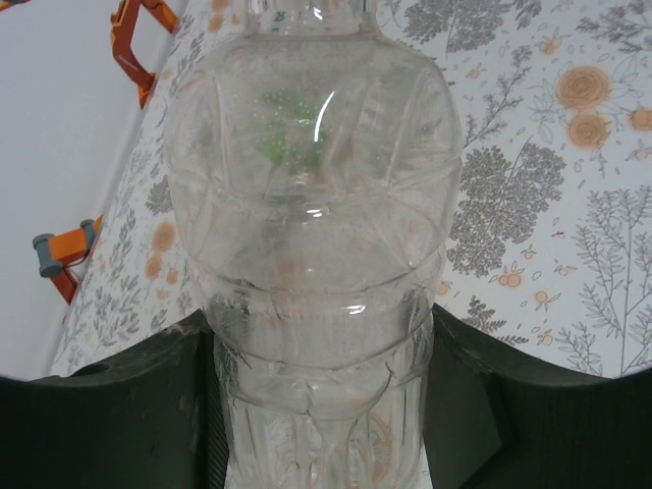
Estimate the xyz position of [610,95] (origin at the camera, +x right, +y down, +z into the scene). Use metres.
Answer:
(0.243, -0.126, 0.333)

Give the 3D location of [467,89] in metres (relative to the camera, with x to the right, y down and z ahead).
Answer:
(0.142, -0.153, 0.388)

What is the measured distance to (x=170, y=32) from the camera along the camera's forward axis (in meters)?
0.64

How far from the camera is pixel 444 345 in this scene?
100 millimetres

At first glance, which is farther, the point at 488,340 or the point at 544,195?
the point at 544,195

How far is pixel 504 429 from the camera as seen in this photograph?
0.07m

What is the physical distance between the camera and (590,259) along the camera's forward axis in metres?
0.31

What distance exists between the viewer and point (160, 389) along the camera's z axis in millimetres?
74

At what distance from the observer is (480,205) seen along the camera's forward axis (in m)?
0.36

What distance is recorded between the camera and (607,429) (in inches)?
1.80

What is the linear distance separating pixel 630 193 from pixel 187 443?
36.3 cm

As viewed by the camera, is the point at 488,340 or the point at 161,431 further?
the point at 488,340

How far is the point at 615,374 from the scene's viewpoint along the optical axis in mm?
291

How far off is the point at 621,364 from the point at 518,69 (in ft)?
0.88

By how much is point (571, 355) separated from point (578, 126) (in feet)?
0.63

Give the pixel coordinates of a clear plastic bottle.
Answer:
(316, 204)

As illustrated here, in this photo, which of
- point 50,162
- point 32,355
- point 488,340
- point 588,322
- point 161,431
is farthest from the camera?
point 32,355

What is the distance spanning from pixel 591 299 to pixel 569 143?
0.13 metres
